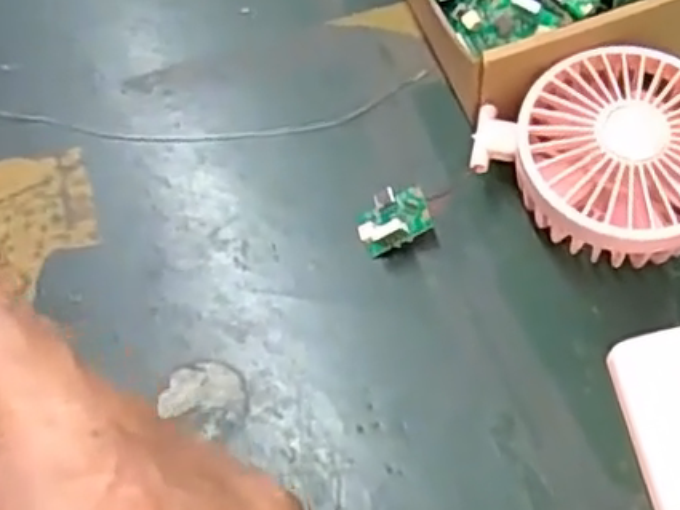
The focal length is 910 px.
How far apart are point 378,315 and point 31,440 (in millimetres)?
146

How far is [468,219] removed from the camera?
1.259 ft

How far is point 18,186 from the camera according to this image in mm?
404

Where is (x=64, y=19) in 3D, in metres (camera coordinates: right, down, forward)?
(-0.126, -0.110, 0.440)

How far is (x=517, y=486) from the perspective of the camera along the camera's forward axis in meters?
0.339

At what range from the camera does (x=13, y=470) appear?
0.261m

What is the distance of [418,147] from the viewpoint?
0.400 metres

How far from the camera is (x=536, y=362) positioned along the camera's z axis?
0.355 meters

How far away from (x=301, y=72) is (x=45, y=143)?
0.112 metres

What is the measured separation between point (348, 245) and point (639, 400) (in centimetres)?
13.1

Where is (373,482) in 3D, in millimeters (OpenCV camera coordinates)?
(14, 81, 344)

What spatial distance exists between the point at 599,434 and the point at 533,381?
3.1 cm

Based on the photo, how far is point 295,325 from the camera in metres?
0.371

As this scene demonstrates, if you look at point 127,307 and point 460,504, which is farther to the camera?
point 127,307

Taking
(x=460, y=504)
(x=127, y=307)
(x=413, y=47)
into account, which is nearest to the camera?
(x=460, y=504)

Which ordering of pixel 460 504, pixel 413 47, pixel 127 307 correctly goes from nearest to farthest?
pixel 460 504 < pixel 127 307 < pixel 413 47

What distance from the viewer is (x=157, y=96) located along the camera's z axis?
16.48 inches

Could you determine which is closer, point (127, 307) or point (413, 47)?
point (127, 307)

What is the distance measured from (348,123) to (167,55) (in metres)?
0.092

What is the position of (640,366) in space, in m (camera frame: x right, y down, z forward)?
(0.115, 0.043, 0.342)

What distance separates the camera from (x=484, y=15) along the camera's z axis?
375 millimetres

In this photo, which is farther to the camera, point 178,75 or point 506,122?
point 178,75

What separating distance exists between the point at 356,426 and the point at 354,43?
0.580 feet
